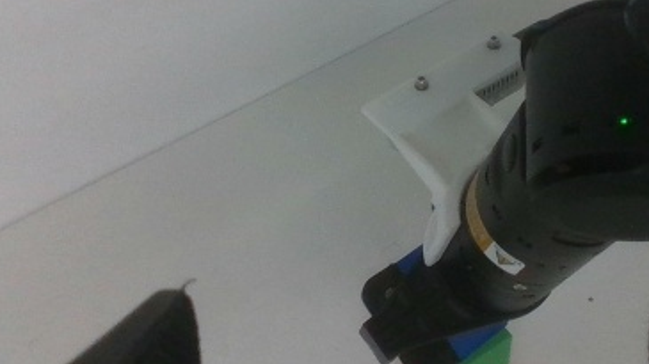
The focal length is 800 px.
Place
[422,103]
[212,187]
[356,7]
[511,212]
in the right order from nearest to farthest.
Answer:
1. [511,212]
2. [422,103]
3. [212,187]
4. [356,7]

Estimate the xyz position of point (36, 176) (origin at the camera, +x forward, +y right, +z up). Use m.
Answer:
(0.691, -0.236, 0.005)

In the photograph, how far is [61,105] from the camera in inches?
25.93

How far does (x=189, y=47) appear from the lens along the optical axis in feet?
2.277

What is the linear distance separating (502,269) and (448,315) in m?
0.064

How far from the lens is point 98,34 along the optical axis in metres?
0.636

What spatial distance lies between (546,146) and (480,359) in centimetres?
26.8

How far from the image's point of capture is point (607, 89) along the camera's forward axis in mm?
219

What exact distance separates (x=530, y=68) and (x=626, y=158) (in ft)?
0.156

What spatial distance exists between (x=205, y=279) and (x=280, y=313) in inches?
2.75

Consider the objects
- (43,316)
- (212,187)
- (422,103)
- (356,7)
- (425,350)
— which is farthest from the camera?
(356,7)

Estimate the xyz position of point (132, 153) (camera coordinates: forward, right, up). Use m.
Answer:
(0.735, -0.170, 0.026)

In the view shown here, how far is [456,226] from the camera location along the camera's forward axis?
12.83 inches

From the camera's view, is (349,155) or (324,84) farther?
(324,84)

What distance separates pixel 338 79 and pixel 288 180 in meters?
0.132

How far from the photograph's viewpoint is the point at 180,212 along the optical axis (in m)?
0.698

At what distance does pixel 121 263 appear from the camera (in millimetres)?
671

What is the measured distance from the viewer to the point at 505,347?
1.558 feet

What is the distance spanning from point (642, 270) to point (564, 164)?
0.433 meters

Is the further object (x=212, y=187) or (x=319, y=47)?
(x=319, y=47)

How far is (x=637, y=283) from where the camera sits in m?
0.602

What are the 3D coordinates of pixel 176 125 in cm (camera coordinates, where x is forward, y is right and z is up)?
(74.4, -13.3, 5.2)

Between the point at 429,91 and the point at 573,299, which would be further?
the point at 573,299
